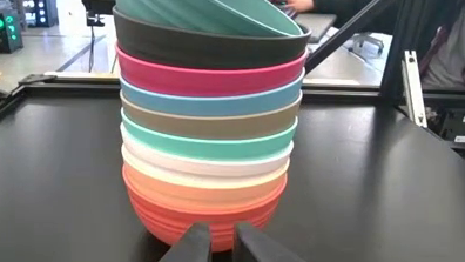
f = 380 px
vertical gripper-frame offset to the green top bowl seen at x=202, y=2? In centimeters, please. Roughly is fine. -> Up: 7cm.
Along the direction of approach, how far does the green top bowl seen at x=202, y=2 lie ahead of the tips? In centimeters, please. Roughly is fine. -> Roughly 15cm.
